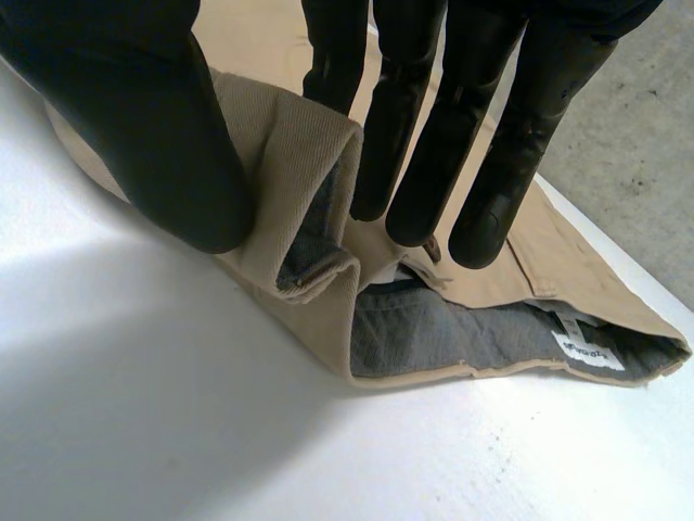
> Tell me how far into the scene the surface at [680, 114] sits, measured from the camera.
54.2 centimetres.
> What's the range from the camera to the surface at [574, 153]?
62.0 centimetres.
> Length of the straight line joining the surface at [574, 153] and the surface at [662, 167]?
10.9 centimetres.
> From where this photo was taken, how far away is the surface at [567, 144]?
62.3 centimetres.
> From the camera, how far is the surface at [662, 167]?
56.2 centimetres.
> More than 30 centimetres between the camera and the surface at [675, 307]? True or false?
True.
> Give me the depth of the surface at [640, 140].
57.1 centimetres.
